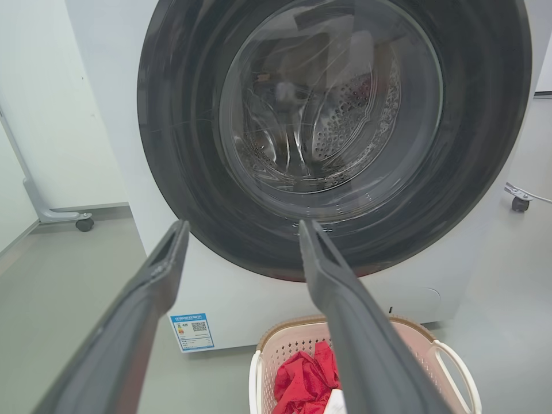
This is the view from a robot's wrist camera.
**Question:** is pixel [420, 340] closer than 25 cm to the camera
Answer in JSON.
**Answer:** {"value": false}

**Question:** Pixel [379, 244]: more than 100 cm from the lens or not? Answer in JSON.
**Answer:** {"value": false}

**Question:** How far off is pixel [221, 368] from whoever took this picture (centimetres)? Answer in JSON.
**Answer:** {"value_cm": 58.5}

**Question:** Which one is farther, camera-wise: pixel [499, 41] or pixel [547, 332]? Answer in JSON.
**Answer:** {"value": "pixel [547, 332]"}

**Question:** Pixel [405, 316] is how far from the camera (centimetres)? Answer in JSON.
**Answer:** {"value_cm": 61.6}

